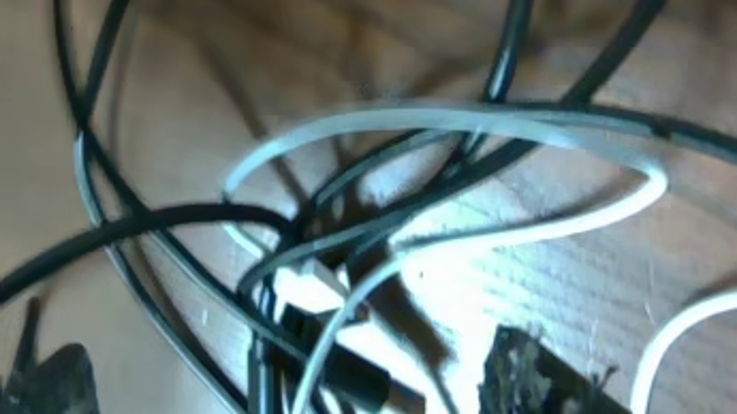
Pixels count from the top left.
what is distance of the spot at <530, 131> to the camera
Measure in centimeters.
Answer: 16.3cm.
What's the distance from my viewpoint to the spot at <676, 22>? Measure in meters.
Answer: 0.149m.
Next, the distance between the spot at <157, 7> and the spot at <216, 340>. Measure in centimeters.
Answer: 10.6cm.
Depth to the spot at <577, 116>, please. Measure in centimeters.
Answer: 15.9cm.
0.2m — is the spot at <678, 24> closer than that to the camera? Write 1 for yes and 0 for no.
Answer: 1
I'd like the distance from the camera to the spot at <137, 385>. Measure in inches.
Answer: 9.5in.
